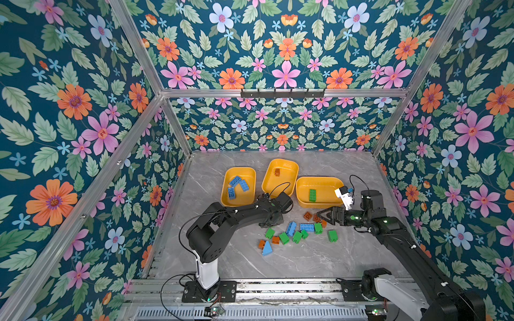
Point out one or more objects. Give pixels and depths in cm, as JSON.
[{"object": "blue long lego brick", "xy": [237, 179], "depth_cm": 106.4}, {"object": "green lego brick", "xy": [318, 227], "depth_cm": 89.5}, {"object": "brown lego brick", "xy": [276, 239], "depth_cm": 86.9}, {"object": "blue lego brick", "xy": [291, 225], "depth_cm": 89.0}, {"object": "black bracket on back rail", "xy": [289, 95], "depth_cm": 93.3}, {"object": "green lego brick", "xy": [332, 234], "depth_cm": 89.0}]
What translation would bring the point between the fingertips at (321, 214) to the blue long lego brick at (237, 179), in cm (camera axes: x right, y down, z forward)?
-38.4, -12.7, 28.4
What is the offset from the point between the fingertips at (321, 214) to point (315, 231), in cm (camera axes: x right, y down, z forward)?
0.0, 10.3, 10.7
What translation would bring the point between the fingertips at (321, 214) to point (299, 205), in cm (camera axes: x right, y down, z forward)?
-6.2, 0.0, 19.1
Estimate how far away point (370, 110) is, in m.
1.042
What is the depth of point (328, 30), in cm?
75.8
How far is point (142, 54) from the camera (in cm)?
79.8
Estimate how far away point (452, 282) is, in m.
0.426
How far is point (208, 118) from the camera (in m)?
1.078
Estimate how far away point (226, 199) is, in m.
1.007
